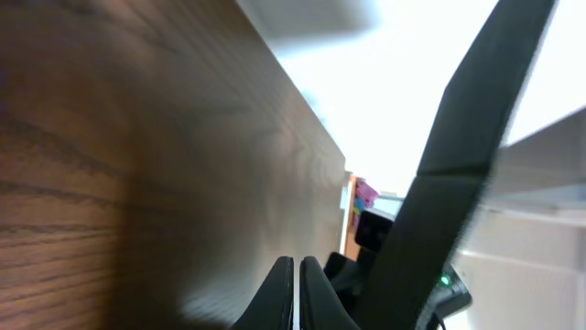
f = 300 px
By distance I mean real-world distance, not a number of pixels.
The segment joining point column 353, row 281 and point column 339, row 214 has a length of 76.2cm.
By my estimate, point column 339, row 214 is 103.6cm from the camera.
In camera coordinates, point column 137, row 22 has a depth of 13.9cm.
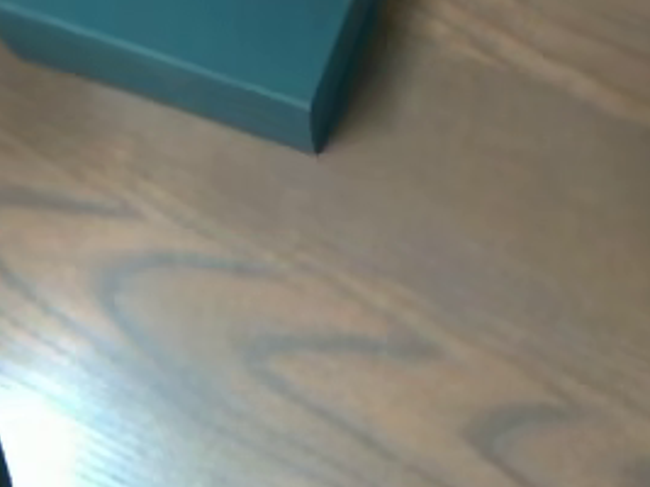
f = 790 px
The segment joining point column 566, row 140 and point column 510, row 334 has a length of 12.7cm.
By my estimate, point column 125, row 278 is 47.4cm from the camera.
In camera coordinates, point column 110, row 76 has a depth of 47.7cm.
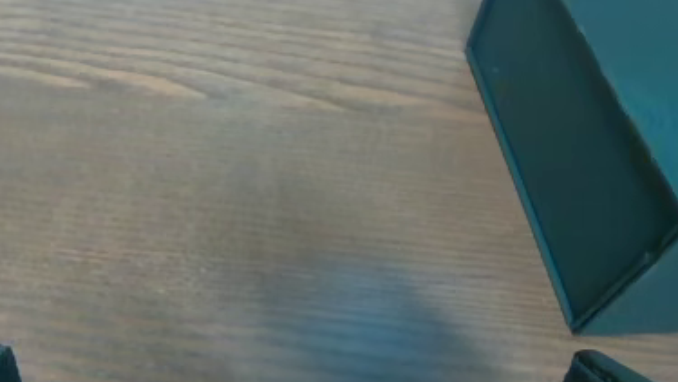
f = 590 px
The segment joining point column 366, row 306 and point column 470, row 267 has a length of 5.3cm.
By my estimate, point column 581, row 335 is 24.9cm from the camera.
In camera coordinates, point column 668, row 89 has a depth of 22.6cm.
